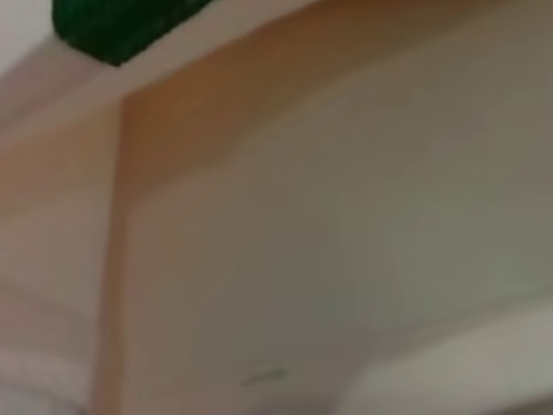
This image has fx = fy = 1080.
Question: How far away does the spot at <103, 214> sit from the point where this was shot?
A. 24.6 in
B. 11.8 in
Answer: B

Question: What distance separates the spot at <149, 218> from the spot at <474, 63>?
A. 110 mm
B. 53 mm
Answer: A

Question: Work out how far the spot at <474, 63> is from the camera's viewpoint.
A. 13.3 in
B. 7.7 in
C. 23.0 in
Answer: A

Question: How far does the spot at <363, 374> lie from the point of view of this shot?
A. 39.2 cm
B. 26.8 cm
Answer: B

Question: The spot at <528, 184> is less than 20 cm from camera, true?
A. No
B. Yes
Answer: A

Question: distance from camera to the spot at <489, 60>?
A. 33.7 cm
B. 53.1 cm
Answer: A

